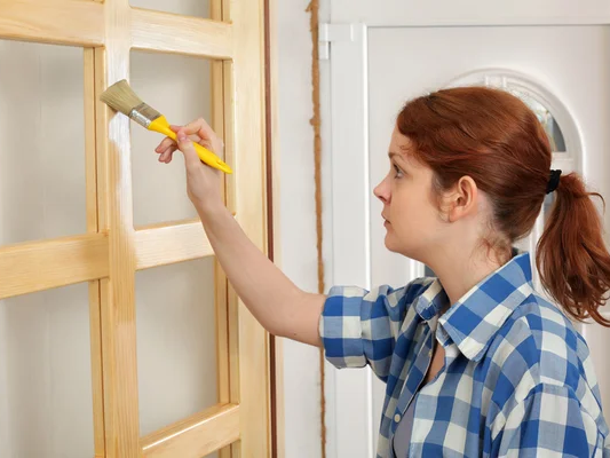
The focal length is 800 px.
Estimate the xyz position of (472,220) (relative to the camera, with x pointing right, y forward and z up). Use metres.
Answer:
(0.26, 1.26, 0.01)

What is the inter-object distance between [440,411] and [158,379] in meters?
0.46

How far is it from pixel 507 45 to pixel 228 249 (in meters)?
1.26

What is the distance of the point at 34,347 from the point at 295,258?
1236 mm

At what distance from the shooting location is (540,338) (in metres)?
1.14

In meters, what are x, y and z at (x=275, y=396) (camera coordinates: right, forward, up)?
(-0.06, 1.49, -0.31)

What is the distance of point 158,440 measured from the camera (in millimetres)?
1222

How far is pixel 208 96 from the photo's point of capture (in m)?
1.37

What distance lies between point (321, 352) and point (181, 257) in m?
1.09

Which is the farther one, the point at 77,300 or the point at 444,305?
the point at 444,305

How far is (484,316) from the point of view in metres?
1.20

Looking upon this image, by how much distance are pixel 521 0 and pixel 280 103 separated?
2.34 feet

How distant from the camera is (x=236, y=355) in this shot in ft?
4.57

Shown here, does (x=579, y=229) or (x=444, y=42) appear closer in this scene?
(x=579, y=229)

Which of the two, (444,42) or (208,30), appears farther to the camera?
(444,42)

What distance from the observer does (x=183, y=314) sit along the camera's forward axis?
1364mm

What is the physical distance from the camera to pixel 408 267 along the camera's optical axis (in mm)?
2294

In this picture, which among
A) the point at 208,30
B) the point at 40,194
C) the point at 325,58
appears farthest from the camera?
the point at 325,58

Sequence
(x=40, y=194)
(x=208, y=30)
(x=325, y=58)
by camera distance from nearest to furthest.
(x=40, y=194) → (x=208, y=30) → (x=325, y=58)

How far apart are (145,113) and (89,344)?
1.09ft

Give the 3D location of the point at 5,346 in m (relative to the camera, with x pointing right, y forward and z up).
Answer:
(-0.39, 1.04, -0.15)

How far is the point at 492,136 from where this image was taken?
1.20 meters

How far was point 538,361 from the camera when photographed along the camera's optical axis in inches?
43.8
